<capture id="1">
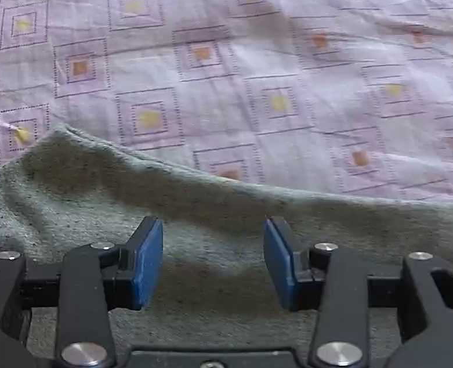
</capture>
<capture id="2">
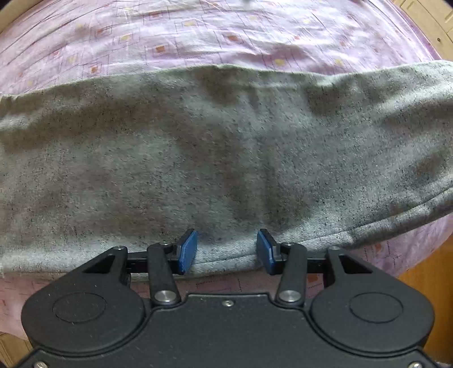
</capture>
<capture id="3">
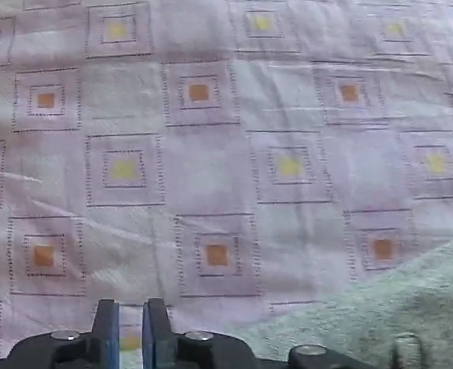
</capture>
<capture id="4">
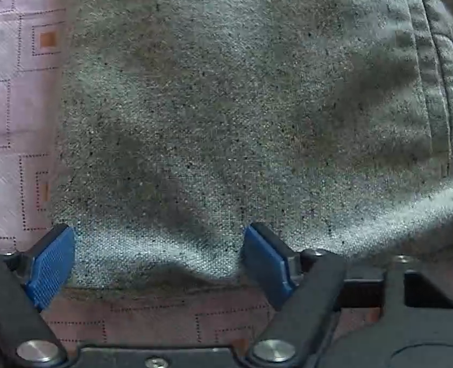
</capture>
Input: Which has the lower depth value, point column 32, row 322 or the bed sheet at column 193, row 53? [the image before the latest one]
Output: Point column 32, row 322.
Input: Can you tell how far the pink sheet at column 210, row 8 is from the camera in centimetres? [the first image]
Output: 28.1 cm.
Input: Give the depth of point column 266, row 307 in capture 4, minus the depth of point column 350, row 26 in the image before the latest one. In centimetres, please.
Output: -9.9 cm.
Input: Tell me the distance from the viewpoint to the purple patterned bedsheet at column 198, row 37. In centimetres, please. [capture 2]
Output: 19.5 cm.
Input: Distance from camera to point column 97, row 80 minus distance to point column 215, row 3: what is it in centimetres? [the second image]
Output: -5.6 cm.
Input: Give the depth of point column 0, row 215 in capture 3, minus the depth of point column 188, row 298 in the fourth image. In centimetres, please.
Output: 5.3 cm.
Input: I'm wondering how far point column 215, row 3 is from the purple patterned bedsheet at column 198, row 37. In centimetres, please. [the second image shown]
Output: 8.7 cm.
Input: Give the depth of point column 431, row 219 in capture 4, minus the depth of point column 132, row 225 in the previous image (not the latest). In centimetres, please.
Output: -7.6 cm.
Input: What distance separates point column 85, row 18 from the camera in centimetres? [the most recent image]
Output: 17.9 cm.
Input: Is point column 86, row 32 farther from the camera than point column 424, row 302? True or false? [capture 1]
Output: True.
